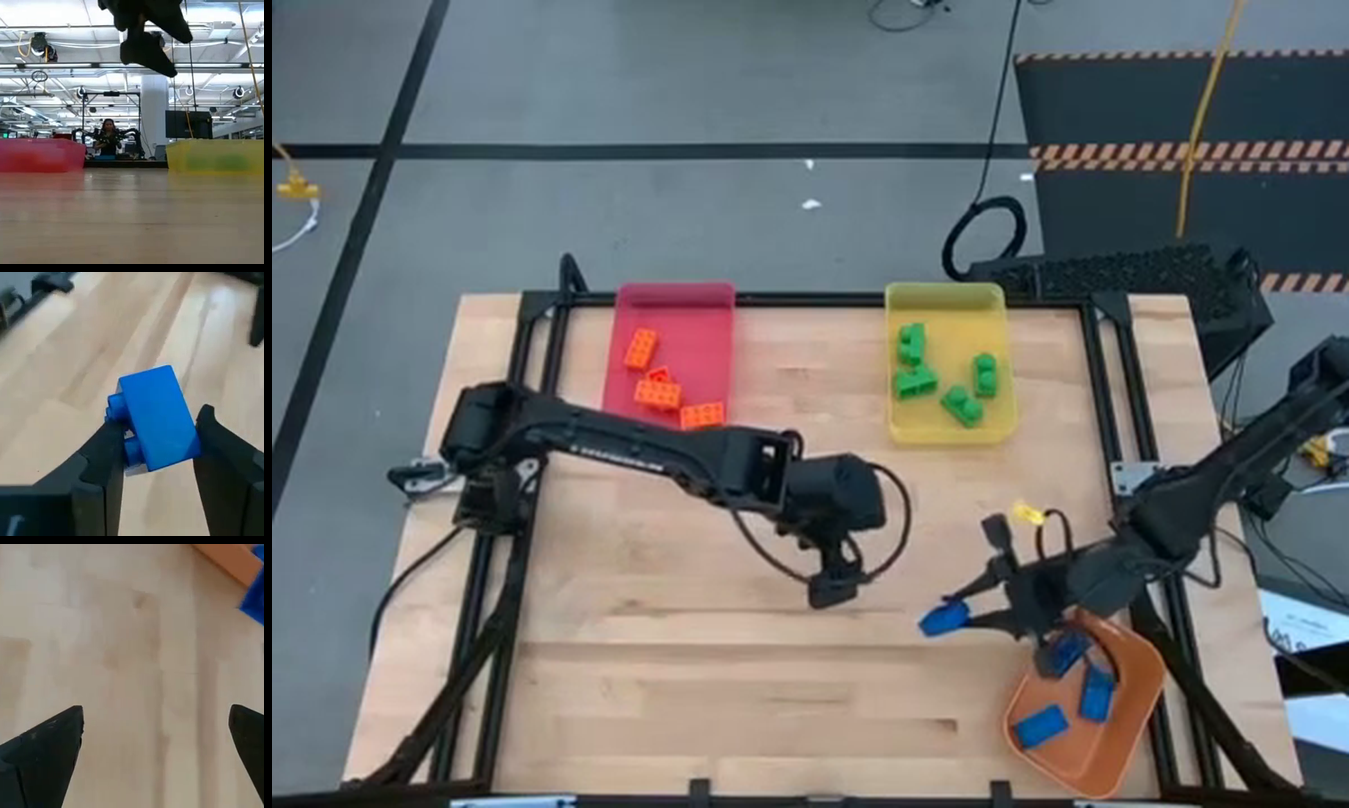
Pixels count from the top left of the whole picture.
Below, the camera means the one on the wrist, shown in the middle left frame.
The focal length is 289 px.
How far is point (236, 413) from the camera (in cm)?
33.7
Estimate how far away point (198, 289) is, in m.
0.525
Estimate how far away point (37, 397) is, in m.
0.295
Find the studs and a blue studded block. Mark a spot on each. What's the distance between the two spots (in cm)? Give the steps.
Studs: pixel (117, 404), depth: about 9.4 cm
Blue studded block: pixel (153, 413), depth: about 9.0 cm
Offset in the image plane: about 1.1 cm
Depth offset = 9.4 - 9.0 = 0.4 cm
Total distance = sqrt(offset in the image plane^2 + depth offset^2) = sqrt(1.1^2 + 0.4^2) = 1.2 cm
